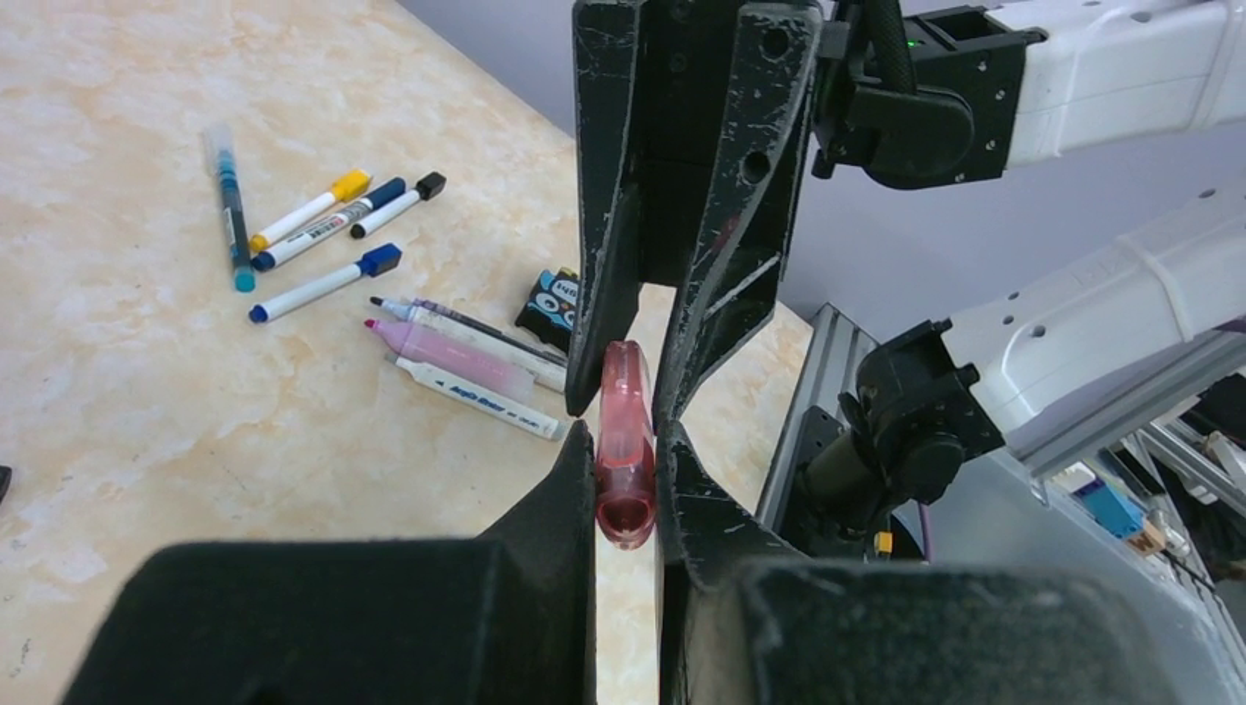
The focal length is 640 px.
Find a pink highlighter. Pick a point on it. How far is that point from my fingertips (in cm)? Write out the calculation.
Where the fingertips would meet: pixel (633, 435), depth ≈ 14.9 cm
Pink highlighter: pixel (625, 439), depth ≈ 13.6 cm
Forward = object depth - fingertip depth = 13.6 - 14.9 = -1.3 cm
Right of the fingertips ≈ -0.2 cm
Down from the fingertips ≈ -0.1 cm
Total distance = √(forward² + right² + down²) = √((-1.3)² + (-0.2)² + (-0.1)²) = 1.3 cm
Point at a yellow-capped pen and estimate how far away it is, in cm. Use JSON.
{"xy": [348, 187], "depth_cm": 42.7}
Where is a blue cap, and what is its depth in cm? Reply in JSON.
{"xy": [378, 260], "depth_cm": 39.5}
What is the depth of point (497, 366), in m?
0.386
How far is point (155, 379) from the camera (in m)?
0.288
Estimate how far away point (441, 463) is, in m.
0.338
